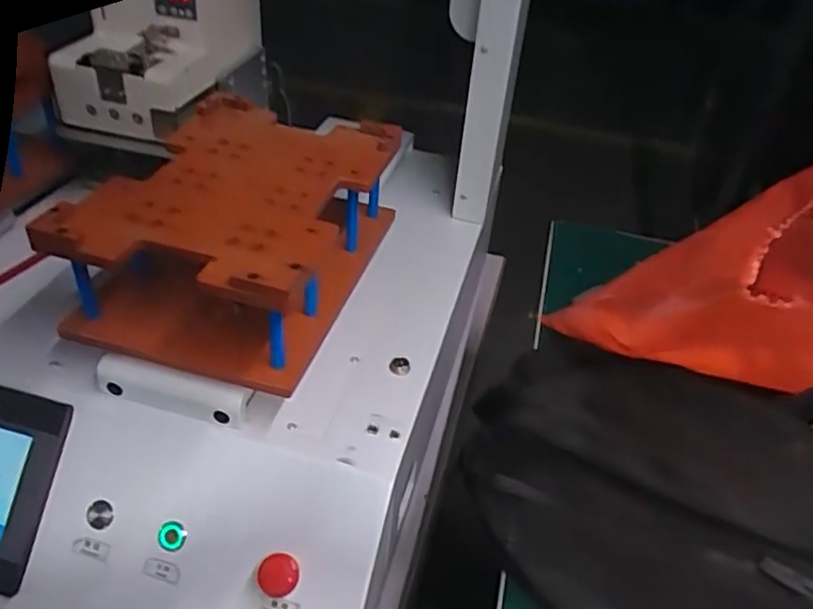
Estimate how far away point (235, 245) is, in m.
0.52
